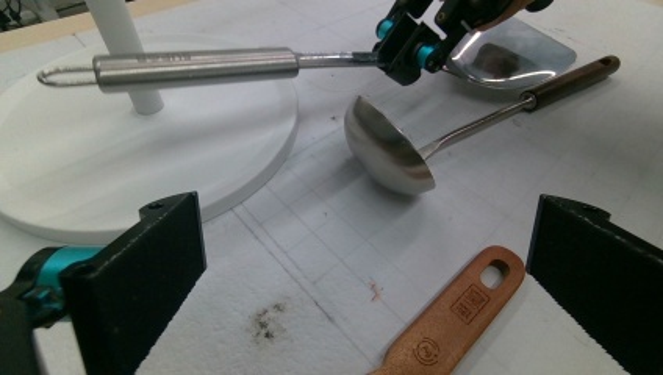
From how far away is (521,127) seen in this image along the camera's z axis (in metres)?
0.268

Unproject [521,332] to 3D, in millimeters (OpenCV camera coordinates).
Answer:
(94, 72, 167)

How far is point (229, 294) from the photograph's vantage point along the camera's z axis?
0.558 ft

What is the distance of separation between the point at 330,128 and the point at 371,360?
6.22 inches

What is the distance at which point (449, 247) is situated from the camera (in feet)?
0.639

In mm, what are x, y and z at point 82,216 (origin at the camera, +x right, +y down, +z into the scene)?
(-134, 16, 181)

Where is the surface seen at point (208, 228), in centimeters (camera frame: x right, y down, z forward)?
(-7.0, 2.4, 19.3)

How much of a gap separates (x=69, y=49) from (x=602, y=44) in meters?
0.533

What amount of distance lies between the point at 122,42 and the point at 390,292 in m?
0.208

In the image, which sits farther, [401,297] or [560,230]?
[401,297]

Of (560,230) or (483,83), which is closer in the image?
(560,230)

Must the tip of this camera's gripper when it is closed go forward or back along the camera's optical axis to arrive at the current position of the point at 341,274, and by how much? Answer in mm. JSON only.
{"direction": "forward", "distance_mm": 67}

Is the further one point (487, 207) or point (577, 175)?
point (577, 175)

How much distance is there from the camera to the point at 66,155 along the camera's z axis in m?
0.207

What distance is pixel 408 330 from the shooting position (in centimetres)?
15.7

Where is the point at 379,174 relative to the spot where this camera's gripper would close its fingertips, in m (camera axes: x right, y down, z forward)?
(0.017, -0.015, 0.074)

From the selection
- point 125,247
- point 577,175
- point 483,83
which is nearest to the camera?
point 125,247

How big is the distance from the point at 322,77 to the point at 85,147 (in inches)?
7.22

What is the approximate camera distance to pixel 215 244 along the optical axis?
0.187 m

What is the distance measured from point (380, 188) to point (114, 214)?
6.08 inches

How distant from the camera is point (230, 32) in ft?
1.097

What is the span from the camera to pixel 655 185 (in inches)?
9.33

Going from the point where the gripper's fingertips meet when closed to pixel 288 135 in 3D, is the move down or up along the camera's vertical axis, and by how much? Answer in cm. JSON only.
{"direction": "up", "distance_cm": 4.3}

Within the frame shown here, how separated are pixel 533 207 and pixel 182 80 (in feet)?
0.750

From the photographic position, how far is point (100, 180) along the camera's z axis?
19.7cm

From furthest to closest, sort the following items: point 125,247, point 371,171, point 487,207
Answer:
point 487,207, point 371,171, point 125,247

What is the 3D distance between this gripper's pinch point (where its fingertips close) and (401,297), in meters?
0.083
